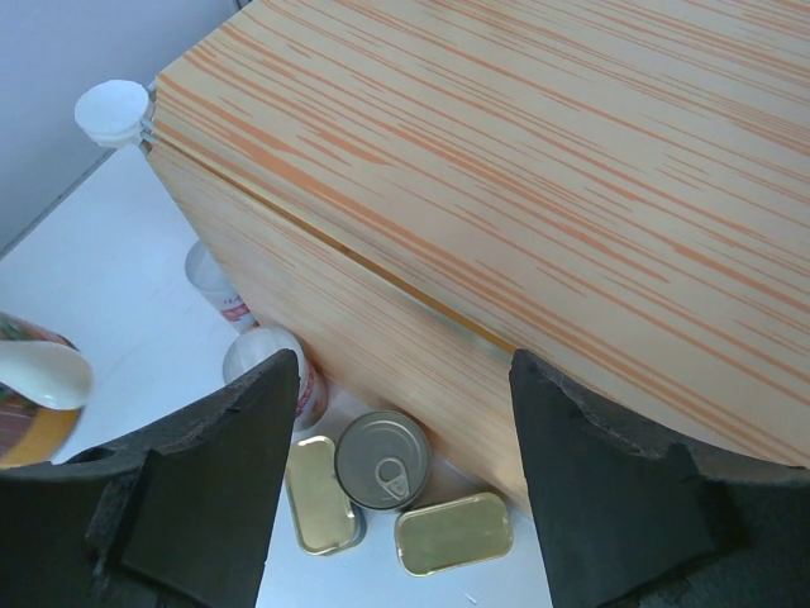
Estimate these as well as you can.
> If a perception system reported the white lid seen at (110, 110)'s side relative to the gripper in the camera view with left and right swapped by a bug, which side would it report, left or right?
right
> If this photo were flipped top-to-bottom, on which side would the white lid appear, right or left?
left
